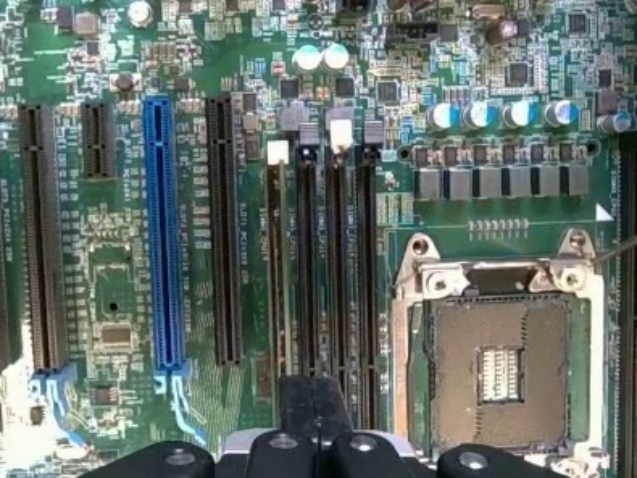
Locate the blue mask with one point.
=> Not visible.
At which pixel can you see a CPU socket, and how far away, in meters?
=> (499, 364), 0.235 m
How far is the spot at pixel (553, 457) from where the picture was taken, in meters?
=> 0.241
